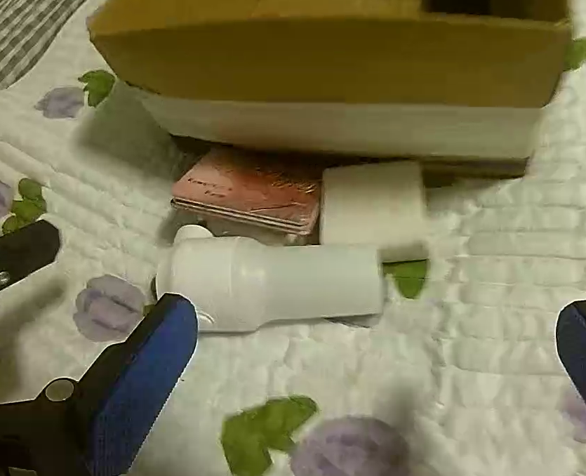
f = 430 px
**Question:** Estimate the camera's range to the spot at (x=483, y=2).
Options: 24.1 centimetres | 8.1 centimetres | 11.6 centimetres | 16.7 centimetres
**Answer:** 24.1 centimetres

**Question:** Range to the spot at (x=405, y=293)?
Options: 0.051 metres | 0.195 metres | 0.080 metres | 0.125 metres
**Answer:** 0.195 metres

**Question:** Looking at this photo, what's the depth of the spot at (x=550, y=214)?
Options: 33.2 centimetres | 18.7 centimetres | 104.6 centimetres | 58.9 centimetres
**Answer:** 18.7 centimetres

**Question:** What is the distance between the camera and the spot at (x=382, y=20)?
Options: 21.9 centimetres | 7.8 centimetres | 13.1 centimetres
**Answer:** 13.1 centimetres

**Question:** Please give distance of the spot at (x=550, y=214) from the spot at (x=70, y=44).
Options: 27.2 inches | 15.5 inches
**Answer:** 15.5 inches

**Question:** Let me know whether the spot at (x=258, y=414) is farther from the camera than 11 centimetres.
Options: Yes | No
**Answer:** Yes

